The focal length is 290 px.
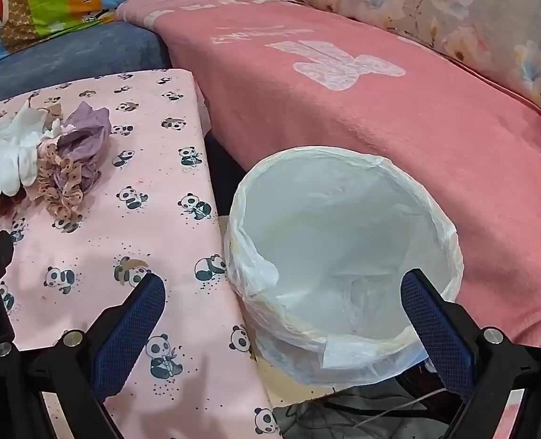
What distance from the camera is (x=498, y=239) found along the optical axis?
0.890 feet

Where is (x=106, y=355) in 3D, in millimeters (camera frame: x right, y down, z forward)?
(-47, 40, 68)

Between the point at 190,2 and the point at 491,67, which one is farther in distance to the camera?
the point at 190,2

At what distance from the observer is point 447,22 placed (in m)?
0.632

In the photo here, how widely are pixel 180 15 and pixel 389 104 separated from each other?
632 millimetres

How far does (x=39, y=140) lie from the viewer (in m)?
0.255

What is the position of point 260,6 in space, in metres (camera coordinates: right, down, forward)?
(-0.043, -0.705, 0.787)

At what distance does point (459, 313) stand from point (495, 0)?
3.101ft

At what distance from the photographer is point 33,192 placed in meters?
0.234

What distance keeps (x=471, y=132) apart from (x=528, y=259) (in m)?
0.251

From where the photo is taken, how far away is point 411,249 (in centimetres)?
33.2

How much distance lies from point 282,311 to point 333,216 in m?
0.235

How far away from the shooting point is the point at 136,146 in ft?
1.093

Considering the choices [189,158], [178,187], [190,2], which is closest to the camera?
[178,187]

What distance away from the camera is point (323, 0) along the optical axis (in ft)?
3.022

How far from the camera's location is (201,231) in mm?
266

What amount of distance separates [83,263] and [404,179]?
14.20 inches

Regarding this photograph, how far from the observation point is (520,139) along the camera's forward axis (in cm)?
40.9

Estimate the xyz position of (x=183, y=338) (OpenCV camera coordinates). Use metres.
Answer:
(-0.066, 0.090, 0.201)

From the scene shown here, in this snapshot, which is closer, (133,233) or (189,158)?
(133,233)

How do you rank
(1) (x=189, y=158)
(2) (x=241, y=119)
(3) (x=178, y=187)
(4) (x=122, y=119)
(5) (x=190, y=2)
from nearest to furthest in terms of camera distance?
(3) (x=178, y=187) < (1) (x=189, y=158) < (4) (x=122, y=119) < (2) (x=241, y=119) < (5) (x=190, y=2)

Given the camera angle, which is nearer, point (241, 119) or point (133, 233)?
point (133, 233)

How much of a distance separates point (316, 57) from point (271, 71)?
12.0cm
